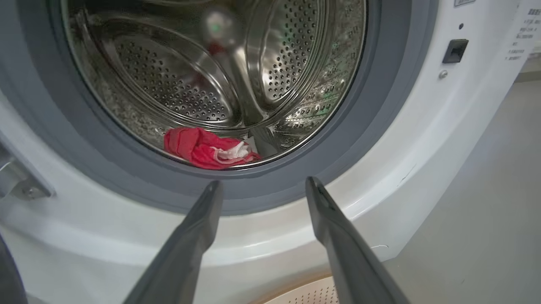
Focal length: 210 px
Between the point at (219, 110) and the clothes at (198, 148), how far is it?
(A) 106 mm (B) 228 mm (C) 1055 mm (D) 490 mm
B
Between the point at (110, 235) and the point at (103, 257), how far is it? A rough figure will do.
22 mm.
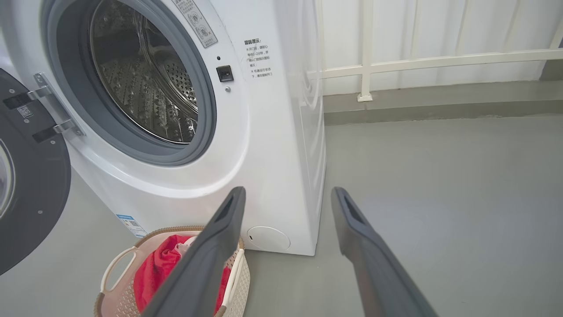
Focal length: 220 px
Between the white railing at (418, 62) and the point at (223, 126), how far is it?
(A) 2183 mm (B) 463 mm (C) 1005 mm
C
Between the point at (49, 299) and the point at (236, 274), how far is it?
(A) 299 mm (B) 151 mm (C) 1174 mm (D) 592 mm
D
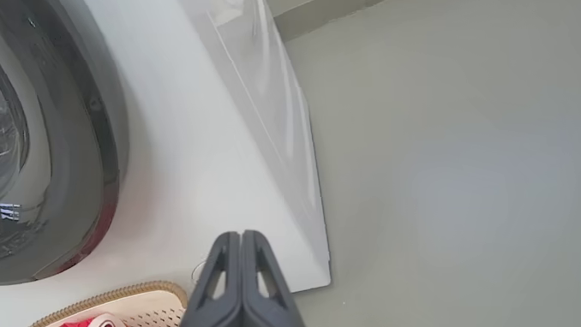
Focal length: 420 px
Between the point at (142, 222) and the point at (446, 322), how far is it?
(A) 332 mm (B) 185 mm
A
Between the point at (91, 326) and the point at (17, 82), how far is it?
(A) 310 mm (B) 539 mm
A
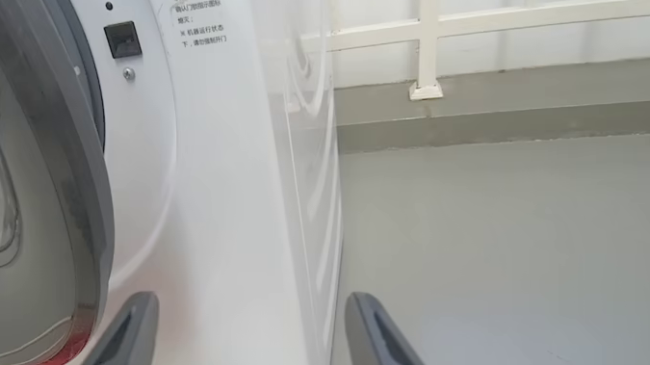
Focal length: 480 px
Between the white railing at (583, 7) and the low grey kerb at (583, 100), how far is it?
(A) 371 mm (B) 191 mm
B
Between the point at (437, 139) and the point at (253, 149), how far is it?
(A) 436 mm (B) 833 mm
B
